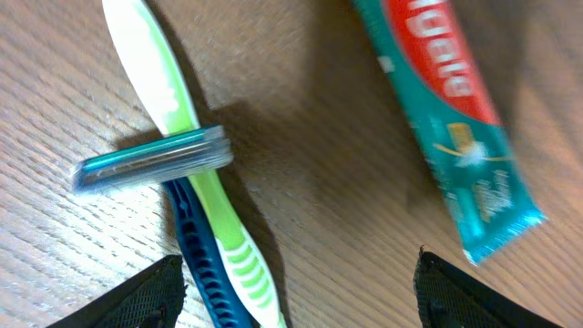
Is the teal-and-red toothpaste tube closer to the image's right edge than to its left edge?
yes
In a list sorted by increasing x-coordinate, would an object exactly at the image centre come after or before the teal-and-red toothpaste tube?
before
